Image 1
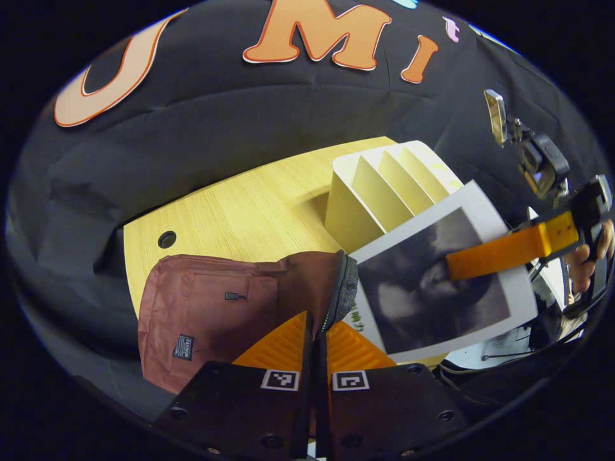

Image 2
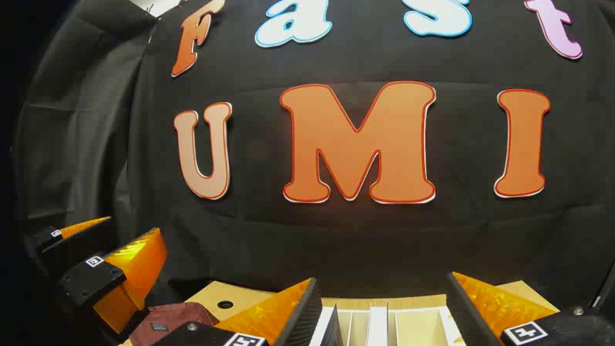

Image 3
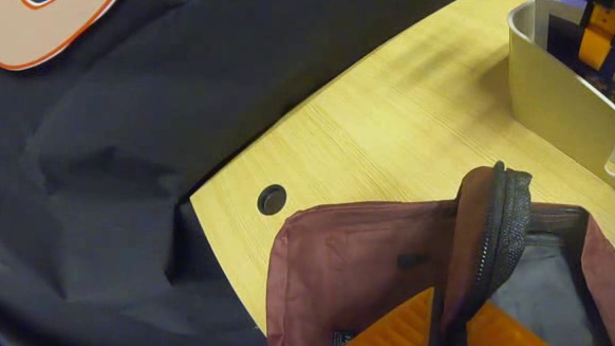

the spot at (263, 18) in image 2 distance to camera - 0.60 metres
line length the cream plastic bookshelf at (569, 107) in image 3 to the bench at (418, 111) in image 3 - 0.26 metres
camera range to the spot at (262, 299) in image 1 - 0.31 metres
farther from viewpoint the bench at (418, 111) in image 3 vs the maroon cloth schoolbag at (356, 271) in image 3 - The bench
